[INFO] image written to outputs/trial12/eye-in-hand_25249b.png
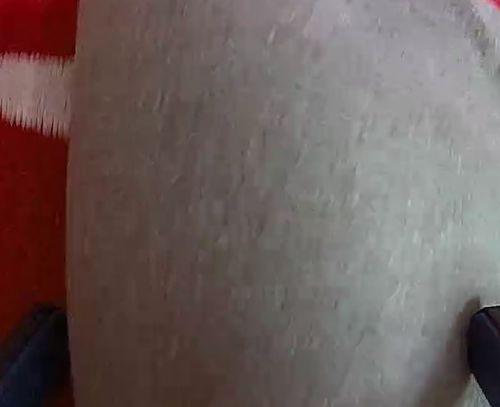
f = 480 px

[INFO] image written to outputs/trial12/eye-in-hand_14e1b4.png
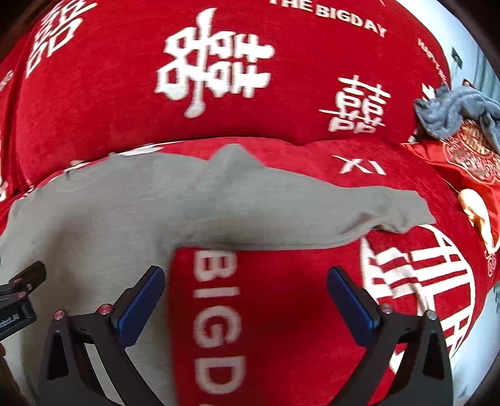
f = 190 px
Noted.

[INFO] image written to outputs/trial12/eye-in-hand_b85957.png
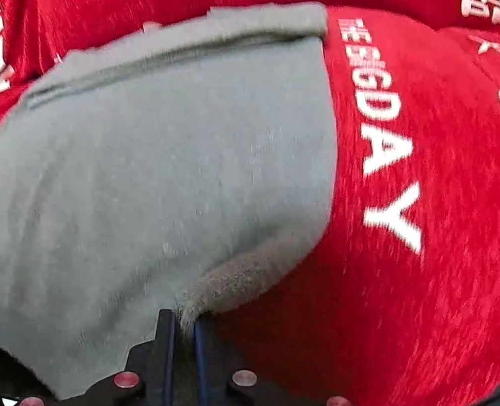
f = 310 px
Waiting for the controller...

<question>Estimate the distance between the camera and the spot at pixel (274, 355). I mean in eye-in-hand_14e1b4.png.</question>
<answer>Around 4.5in</answer>
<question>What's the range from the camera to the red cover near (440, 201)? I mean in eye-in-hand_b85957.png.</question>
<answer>Around 6.0in</answer>
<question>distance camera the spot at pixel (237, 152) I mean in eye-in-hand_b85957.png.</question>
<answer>Around 7.2in</answer>
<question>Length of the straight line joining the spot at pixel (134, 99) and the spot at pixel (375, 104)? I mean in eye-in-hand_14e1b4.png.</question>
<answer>Around 19.8in</answer>
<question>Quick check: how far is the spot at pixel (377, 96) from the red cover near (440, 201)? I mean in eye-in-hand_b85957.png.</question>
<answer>Around 3.6in</answer>
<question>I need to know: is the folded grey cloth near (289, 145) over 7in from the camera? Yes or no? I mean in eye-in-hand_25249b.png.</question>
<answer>No</answer>
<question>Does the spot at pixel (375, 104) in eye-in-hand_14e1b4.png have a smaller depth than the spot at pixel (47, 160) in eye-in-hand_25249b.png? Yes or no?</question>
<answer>No</answer>
